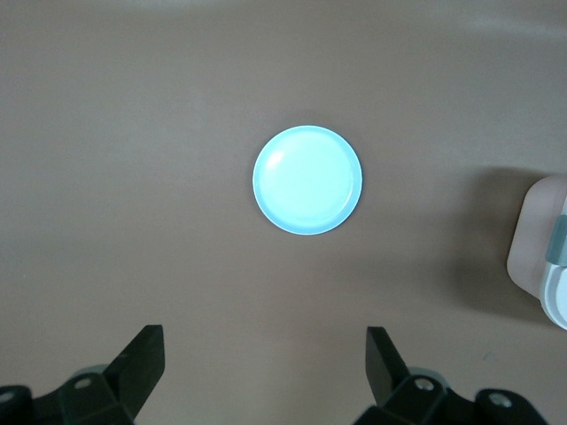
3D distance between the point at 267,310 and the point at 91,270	34.2 centimetres
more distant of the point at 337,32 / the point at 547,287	the point at 337,32
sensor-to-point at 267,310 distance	63.4 centimetres
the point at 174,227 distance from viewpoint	62.7 centimetres
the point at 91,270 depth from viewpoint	64.7 centimetres
